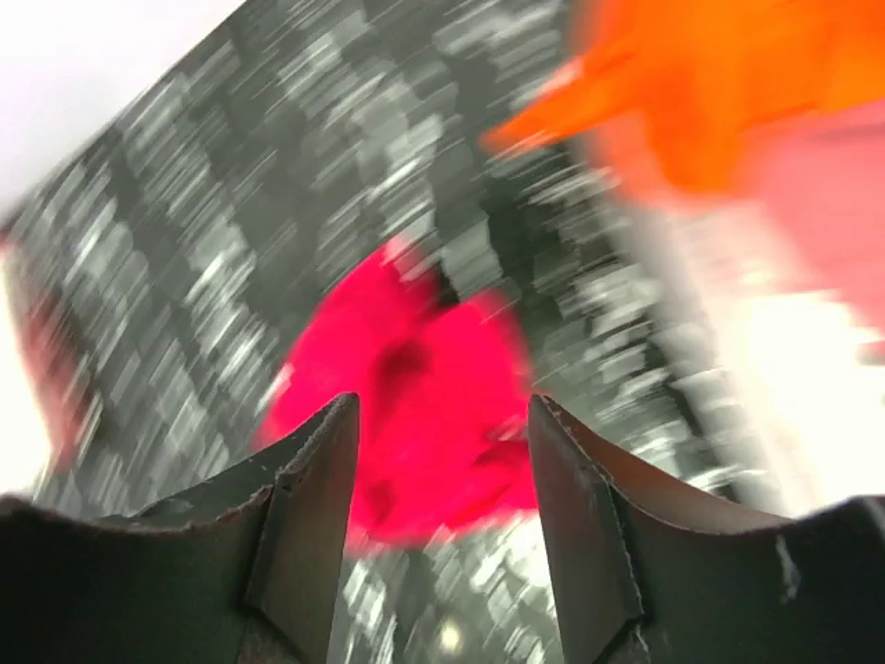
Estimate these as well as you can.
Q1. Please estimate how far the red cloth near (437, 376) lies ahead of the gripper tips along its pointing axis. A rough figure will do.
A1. 16 cm

